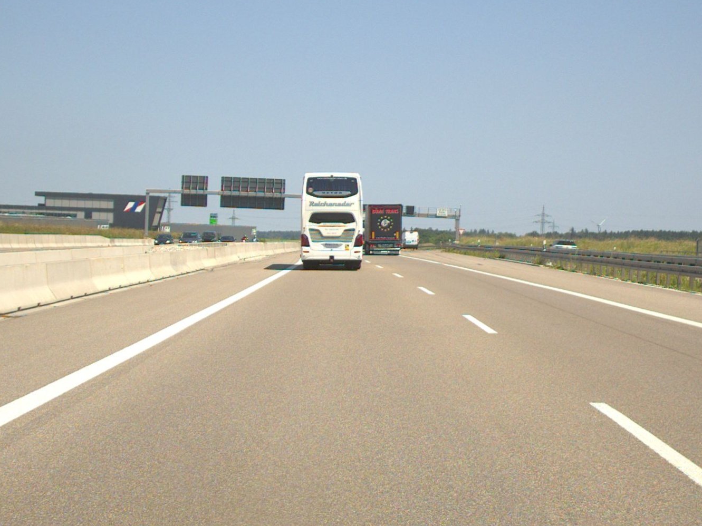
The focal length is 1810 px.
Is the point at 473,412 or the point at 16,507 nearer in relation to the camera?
the point at 16,507

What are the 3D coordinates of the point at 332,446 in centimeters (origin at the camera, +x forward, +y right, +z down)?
(1276, -13, 129)

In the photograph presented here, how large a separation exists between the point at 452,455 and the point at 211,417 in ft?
9.86

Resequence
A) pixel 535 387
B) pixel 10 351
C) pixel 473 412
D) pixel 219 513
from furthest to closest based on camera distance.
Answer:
pixel 10 351 → pixel 535 387 → pixel 473 412 → pixel 219 513

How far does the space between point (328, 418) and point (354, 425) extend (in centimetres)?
41

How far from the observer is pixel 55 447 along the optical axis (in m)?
12.5

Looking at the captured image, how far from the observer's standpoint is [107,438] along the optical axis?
43.4 feet

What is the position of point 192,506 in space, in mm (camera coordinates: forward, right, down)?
(9889, -869, 1322)

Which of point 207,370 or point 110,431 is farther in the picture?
point 207,370

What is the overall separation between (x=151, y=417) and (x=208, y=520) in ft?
16.5

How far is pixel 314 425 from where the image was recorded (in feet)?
46.0

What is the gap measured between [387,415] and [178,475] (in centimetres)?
397

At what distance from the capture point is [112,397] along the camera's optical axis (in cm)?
1623

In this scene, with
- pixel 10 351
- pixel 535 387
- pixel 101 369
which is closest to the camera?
pixel 535 387

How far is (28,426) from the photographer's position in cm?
1381

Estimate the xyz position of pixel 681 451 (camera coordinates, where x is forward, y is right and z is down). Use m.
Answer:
(12.60, 2.31, 1.31)

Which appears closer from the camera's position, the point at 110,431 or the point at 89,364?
the point at 110,431

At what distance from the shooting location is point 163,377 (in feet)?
61.1

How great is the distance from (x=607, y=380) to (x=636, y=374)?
883mm

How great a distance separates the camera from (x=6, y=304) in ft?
101

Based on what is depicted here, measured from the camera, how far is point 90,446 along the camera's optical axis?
12737 mm

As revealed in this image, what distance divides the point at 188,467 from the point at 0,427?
275 cm

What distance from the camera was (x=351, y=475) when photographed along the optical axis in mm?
11243
